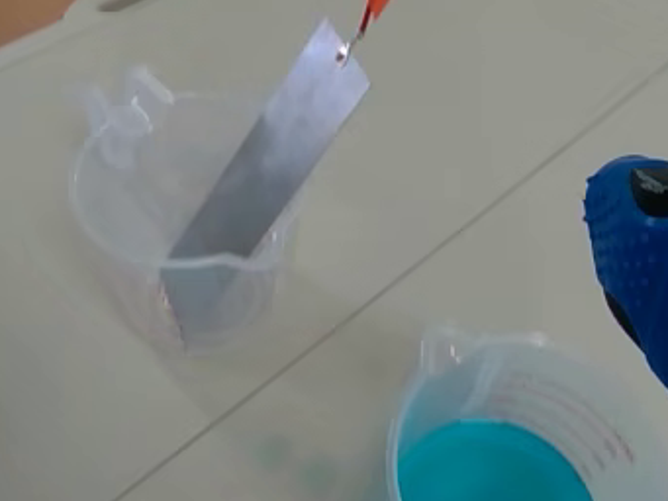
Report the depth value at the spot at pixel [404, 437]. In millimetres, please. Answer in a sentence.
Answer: From where the picture was taken, the spot at pixel [404, 437] is about 272mm away.
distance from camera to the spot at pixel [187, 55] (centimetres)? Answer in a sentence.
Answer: The camera sees the spot at pixel [187, 55] at a depth of 45.5cm.
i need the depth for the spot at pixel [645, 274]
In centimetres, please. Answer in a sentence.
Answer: Seen from the camera, the spot at pixel [645, 274] lies at a depth of 10.0cm.
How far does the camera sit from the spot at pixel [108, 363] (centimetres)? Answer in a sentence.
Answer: The z-distance from the camera to the spot at pixel [108, 363] is 34.9cm.
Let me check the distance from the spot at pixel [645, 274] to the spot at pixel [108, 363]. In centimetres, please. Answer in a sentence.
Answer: The vector from the spot at pixel [645, 274] to the spot at pixel [108, 363] has a length of 28.9cm.
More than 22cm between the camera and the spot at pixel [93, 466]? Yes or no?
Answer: yes
